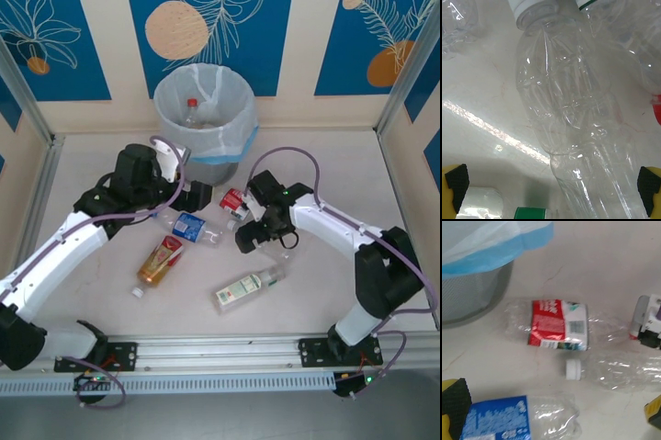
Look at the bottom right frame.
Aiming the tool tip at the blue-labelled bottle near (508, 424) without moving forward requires 9.0cm to the left and 18.1cm down.
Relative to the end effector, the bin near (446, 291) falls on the left.
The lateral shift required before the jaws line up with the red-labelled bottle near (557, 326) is 4.1cm to the left.
